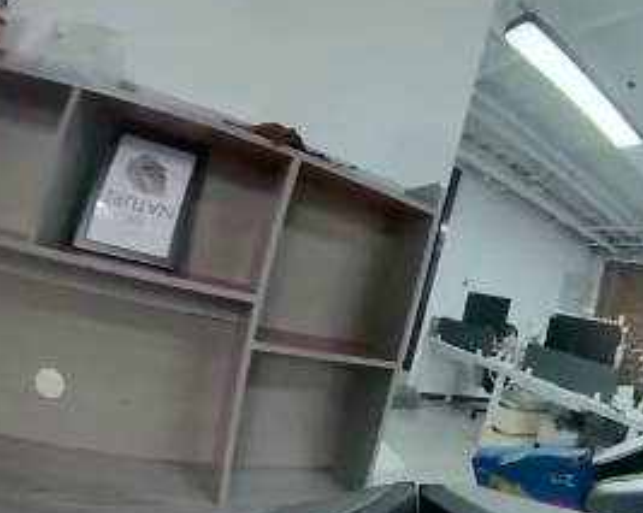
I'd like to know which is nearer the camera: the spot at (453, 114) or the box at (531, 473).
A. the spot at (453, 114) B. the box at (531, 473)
B
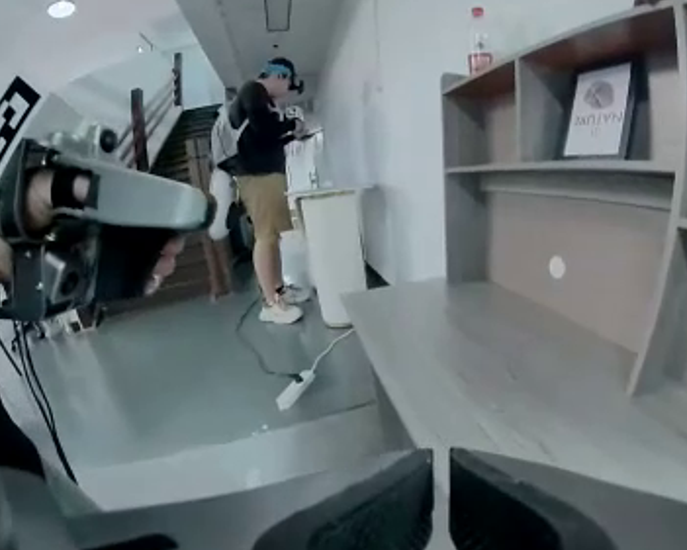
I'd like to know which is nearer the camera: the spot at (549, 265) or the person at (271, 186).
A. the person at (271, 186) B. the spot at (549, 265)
B
